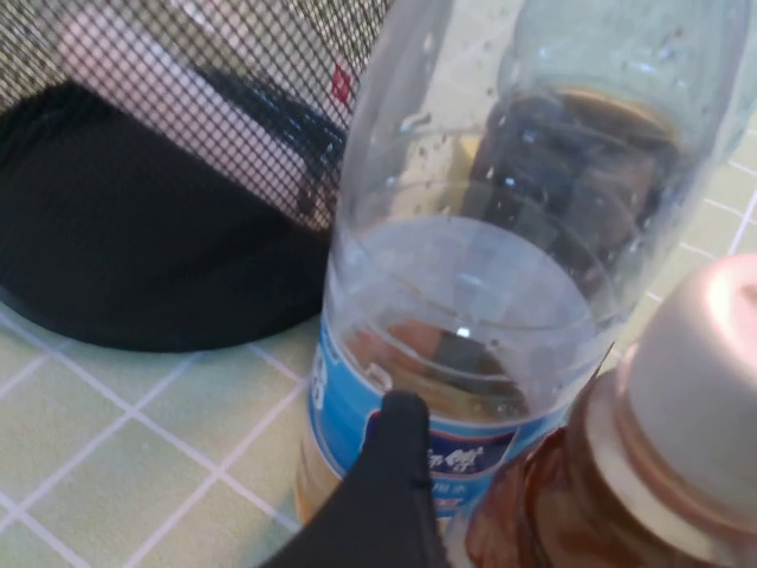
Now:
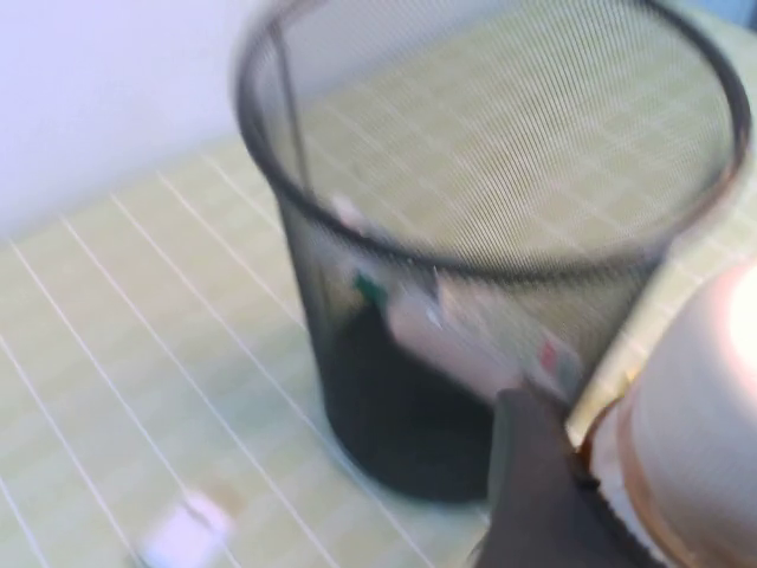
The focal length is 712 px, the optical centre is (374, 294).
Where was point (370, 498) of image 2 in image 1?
[61, 370]
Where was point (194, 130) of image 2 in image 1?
out of view
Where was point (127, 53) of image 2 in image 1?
out of view
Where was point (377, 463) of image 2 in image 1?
[68, 306]
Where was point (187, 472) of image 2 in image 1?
out of view
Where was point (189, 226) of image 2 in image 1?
out of view
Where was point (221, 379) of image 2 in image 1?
out of view
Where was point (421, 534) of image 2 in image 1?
[162, 408]
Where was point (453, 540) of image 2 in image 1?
on the gripper
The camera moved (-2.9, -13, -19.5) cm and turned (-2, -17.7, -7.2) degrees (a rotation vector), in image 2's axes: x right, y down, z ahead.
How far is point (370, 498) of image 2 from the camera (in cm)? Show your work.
Same point in image 1: (61, 370)
Lens distortion: small
Without the rotation = (61, 370) rotated by (2, 17.7, 7.2) degrees = (294, 316)
Shift in y = 316 - 498 = -182 px
Pixels from centre = 316 - 294 = 22 px
Depth = (focal length × move down - pixels from centre × move ahead) / shift = (712 × (-13) - 22 × (-19.5)) / (-182) = (-9256 - (-429)) / (-182) = -8827 / (-182) = 48.5 cm
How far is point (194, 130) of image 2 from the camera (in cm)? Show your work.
Same point in image 1: out of view, so can't triangulate
Depth by eye ≈ 70.1 cm
